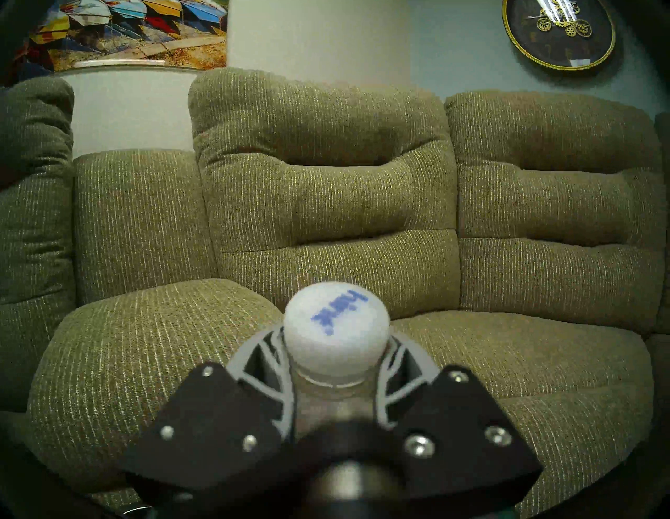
Operator: Check: point x=272, y=60 nearer than 0.4 m to camera? (Y/N)
Robot: N.
Operator: Along the optical axis, what's the offset from point x=189, y=238 to point x=328, y=38?
Robot: Just about 0.500 m.
Operator: What depth would a depth sensor at the camera report for point x=85, y=199?
Robot: Roughly 0.442 m.
Operator: Could you estimate how far point x=113, y=401 is from the camera?
Robot: Around 0.169 m.
